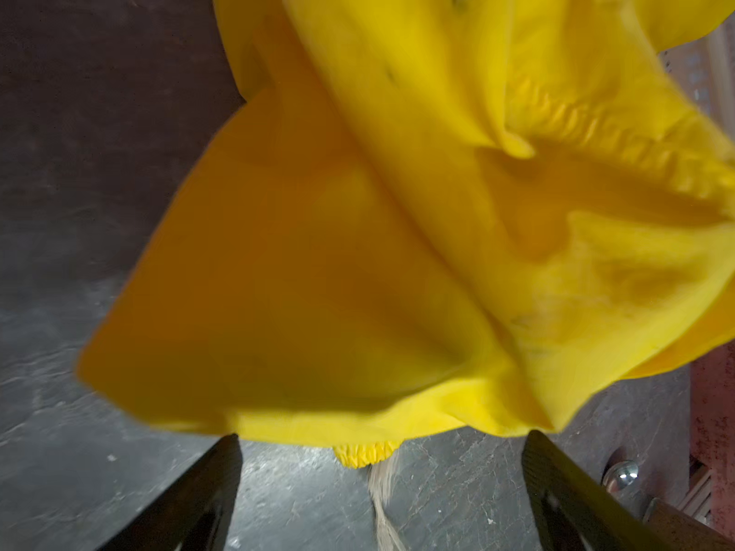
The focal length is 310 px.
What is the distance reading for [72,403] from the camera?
14.5 cm

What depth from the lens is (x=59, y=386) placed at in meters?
0.143

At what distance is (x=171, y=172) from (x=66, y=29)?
62mm

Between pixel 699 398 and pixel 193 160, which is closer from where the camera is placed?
pixel 193 160

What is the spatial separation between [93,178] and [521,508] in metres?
0.384

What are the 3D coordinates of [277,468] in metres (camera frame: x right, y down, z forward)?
(-0.052, 0.106, 0.185)

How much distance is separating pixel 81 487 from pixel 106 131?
0.152 metres

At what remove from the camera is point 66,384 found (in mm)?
144

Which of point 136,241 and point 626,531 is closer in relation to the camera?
point 626,531

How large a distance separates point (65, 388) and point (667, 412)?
1.962 ft

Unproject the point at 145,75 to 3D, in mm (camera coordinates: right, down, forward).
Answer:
(-102, -86, 147)

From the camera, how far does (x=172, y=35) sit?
15.0cm

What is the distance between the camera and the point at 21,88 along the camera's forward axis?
0.431ft

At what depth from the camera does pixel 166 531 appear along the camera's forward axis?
6.6cm

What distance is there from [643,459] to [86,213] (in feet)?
1.891

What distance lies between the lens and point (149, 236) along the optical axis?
152mm

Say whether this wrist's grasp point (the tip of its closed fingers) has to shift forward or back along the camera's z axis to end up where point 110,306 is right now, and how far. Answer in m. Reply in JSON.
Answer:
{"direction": "forward", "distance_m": 0.054}

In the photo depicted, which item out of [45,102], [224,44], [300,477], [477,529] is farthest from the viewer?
[477,529]

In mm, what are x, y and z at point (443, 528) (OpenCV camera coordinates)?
(61, 186, 242)

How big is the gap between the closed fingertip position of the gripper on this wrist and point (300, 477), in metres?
0.124

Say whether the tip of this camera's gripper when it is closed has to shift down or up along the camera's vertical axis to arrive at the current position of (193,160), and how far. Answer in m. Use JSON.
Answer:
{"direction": "up", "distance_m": 0.104}

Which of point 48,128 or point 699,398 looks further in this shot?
point 699,398

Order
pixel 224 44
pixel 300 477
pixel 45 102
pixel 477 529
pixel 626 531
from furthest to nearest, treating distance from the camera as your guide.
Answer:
pixel 477 529 > pixel 300 477 > pixel 224 44 > pixel 45 102 > pixel 626 531

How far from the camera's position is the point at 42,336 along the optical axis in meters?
0.140

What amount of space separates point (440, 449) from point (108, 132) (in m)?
0.269

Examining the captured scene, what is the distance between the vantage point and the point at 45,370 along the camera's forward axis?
0.141 meters

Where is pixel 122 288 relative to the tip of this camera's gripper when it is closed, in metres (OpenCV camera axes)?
(-0.116, -0.045, 0.054)
